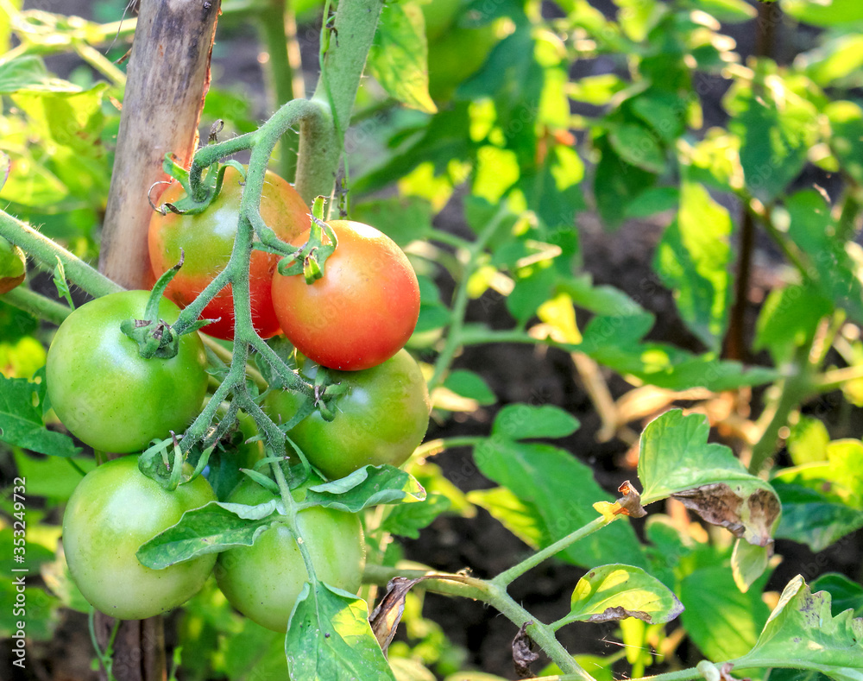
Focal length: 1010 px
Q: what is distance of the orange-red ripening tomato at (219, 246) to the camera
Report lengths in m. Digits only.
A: 0.367
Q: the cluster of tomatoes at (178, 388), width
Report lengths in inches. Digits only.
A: 5.0
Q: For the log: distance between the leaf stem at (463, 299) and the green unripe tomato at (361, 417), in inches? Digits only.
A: 7.7
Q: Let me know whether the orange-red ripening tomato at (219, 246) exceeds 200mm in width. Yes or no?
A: no
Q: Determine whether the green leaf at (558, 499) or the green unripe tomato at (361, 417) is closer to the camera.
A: green unripe tomato
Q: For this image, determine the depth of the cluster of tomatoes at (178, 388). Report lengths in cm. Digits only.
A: 36.3
